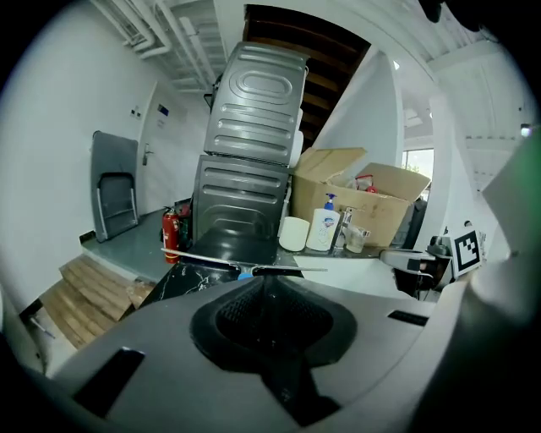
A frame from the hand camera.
What's the range from the camera to the squeegee @ <246, 269>?
[A] 18.9 in
[B] 5.5 in
[C] 34.9 in
[D] 10.2 in
Answer: D
the depth at point <332, 126>?
[A] 35.5 in
[B] 65.3 in
Answer: B
How far is point <223, 246> from where the picture was taken?
[A] 13.5 in
[B] 9.2 in
Answer: A
what depth is point <155, 243> at
[A] 43.8 in
[B] 82.7 in
[C] 23.2 in
Answer: A
How far into the scene is point <337, 206>, counting from the camera?
[A] 28.5 in
[B] 61.4 in
[C] 41.9 in
[D] 19.4 in
Answer: D
